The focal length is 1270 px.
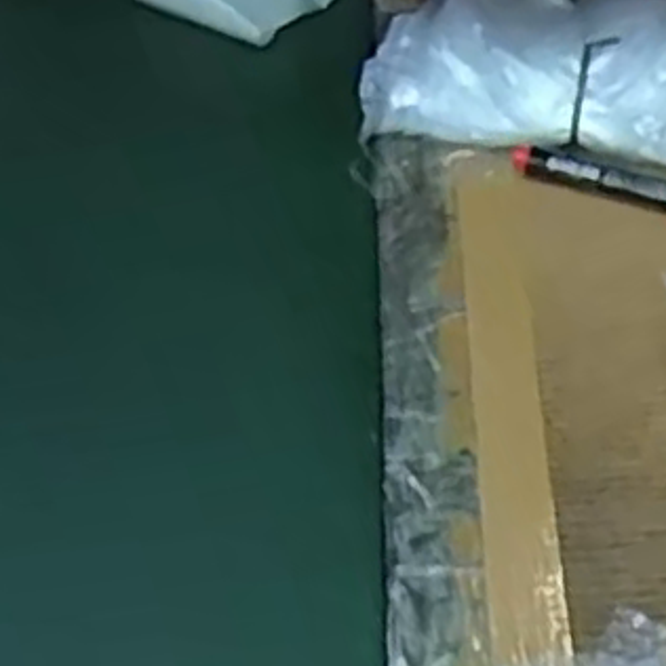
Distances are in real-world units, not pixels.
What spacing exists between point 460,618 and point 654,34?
0.371 m

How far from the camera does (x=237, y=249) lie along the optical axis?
817 mm

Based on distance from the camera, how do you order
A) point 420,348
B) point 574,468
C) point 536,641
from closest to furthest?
point 536,641 → point 574,468 → point 420,348

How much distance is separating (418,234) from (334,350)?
0.123 meters

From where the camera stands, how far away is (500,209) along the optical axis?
0.707m

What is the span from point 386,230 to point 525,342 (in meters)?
0.113

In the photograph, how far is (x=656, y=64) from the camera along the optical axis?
2.340ft

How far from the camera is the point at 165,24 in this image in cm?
87.2

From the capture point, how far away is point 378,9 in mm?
832

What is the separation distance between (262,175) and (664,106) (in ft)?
0.862

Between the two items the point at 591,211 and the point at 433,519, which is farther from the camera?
the point at 591,211

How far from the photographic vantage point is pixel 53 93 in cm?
84.1

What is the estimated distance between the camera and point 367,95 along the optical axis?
2.584 feet

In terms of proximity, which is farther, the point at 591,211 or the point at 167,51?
the point at 167,51

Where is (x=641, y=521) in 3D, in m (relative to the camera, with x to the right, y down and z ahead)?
(0.143, 0.087, 0.576)

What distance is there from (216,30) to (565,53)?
0.835 ft

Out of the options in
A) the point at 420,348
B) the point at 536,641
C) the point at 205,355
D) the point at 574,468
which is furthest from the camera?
the point at 205,355

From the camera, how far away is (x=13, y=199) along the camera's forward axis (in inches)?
31.82

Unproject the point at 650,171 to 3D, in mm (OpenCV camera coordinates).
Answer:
(174, -88, 690)

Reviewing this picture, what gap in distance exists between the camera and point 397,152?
0.761 m

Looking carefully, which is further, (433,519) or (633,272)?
(633,272)

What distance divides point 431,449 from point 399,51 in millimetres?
277

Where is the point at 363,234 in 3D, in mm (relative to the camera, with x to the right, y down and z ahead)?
(20, -63, 825)
